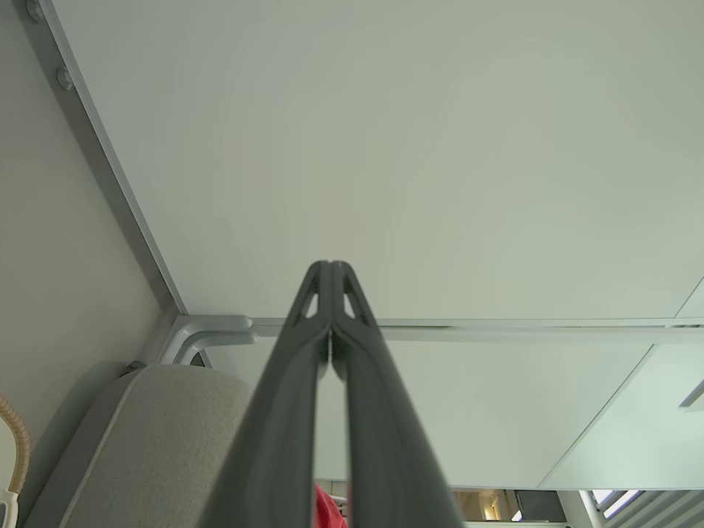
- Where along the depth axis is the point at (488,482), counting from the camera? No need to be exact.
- About 134 centimetres.
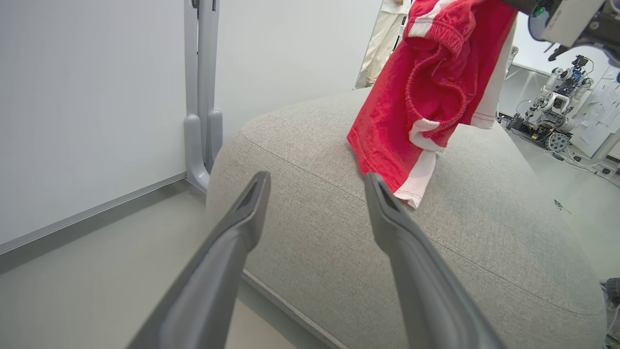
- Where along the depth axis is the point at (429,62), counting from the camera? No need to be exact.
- About 25 centimetres.
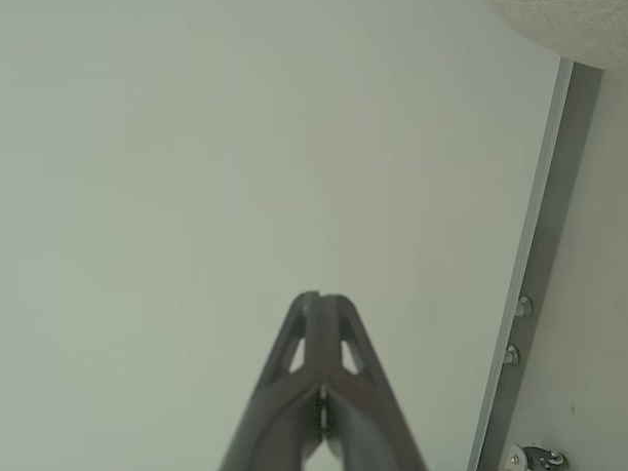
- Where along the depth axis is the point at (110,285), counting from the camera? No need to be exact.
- About 69 centimetres.
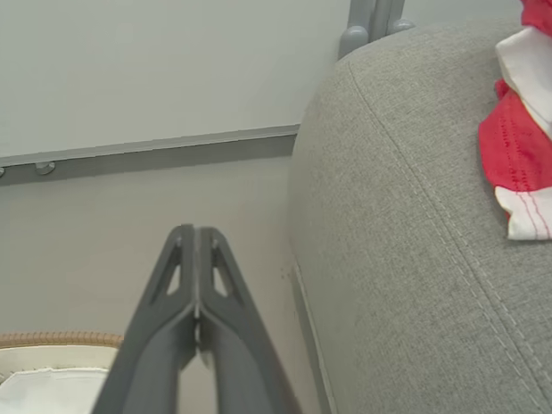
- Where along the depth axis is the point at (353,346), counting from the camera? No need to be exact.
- About 31 centimetres.
